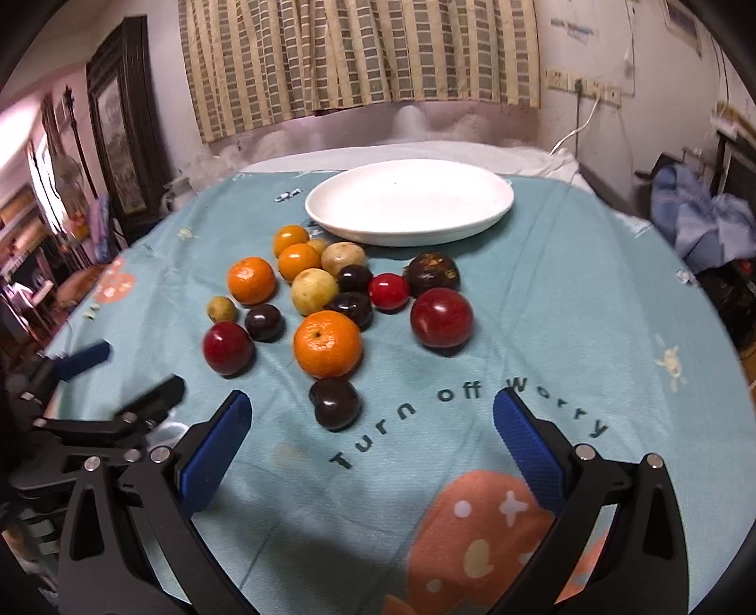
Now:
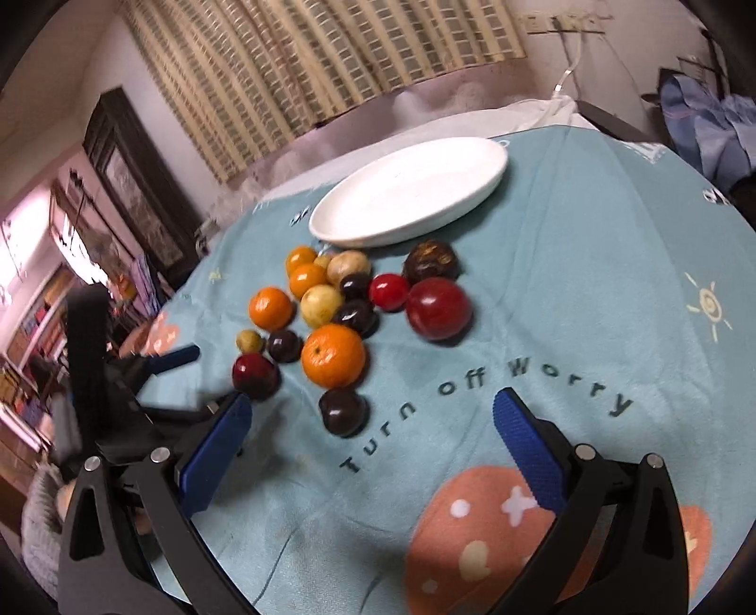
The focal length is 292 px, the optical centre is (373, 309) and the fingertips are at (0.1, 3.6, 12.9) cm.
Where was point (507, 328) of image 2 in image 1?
[505, 349]
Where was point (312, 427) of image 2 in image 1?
[292, 415]
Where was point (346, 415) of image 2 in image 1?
[341, 407]
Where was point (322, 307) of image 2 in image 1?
[319, 291]
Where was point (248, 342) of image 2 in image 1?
[222, 310]
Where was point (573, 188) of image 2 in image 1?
[569, 240]
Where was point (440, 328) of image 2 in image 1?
[446, 337]
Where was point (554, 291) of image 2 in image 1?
[545, 325]
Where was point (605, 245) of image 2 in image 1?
[592, 296]
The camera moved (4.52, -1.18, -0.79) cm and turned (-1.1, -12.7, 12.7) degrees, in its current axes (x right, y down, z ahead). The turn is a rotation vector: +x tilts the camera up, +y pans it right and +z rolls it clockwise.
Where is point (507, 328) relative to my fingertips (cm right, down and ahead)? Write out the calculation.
Same point in image 1: (505, 349)
Lens distortion: small
Without the rotation = (505, 349) rotated by (1.1, 12.7, -12.7) degrees = (599, 307)
Shift in x = 599 − 507 = 92 px
Pixels from centre = 599 − 373 = 226 px
Depth = (focal length × move right − pixels from centre × move ahead) / shift = (292 × 4.52 − 226 × (-0.79)) / 92 = (1319.84 − (-178.54)) / 92 = 1498.38 / 92 = 16.3 cm
Right of the camera ≈ 8.1 cm
Down from the camera ≈ 1.2 cm
Offset = (right, down, depth) − fingertips = (8.1, 1.2, 16.3) − (0.1, 3.6, 12.9) = (8.0, -2.4, 3.4) cm
Between the fingers? no
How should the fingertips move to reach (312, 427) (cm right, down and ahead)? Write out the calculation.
Same point in image 1: (292, 415)
Lens distortion: small
Without the rotation = (292, 415) rotated by (1.1, 12.7, -12.7) degrees = (382, 414)
Shift in x = 382 − 312 = 70 px
Pixels from centre = 382 − 373 = 9 px
Depth = (focal length × move right − pixels from centre × move ahead) / shift = (292 × 4.52 − 9 × (-0.79)) / 70 = (1319.84 − (-7.11)) / 70 = 1326.95 / 70 = 19.0 cm
Right of the camera ≈ -4.3 cm
Down from the camera ≈ 8.3 cm
Offset = (right, down, depth) − fingertips = (-4.3, 8.3, 19.0) − (0.1, 3.6, 12.9) = (-4.4, 4.7, 6.1) cm
Between the fingers? no
